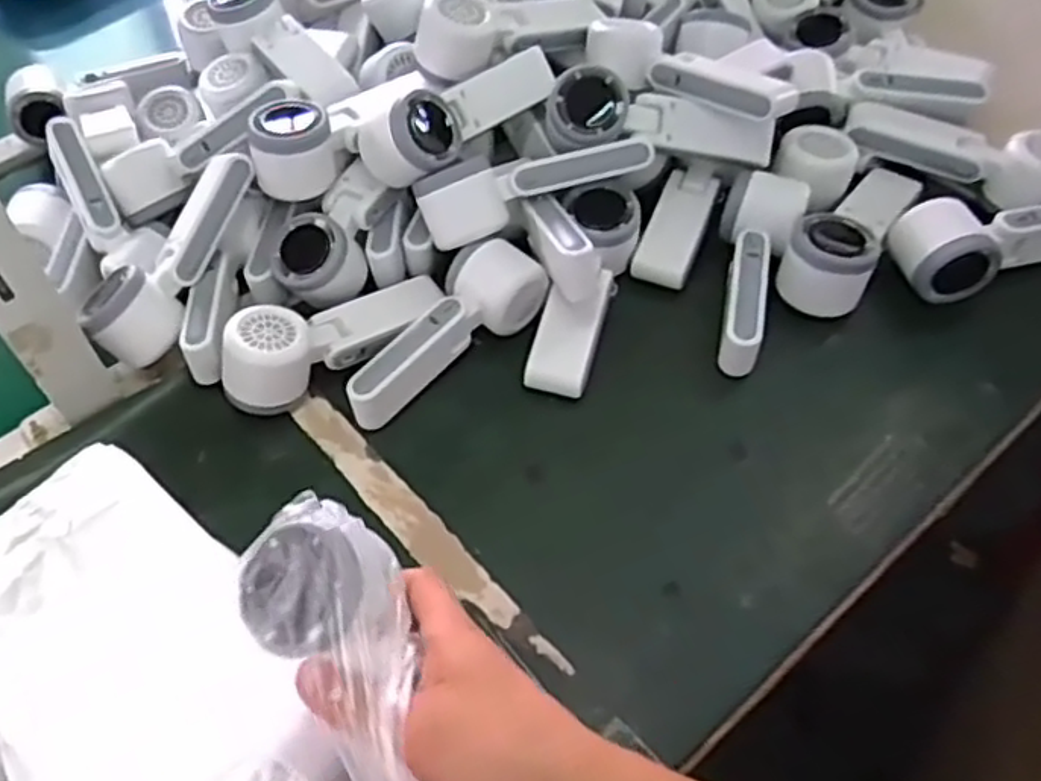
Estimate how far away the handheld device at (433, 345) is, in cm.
61.6
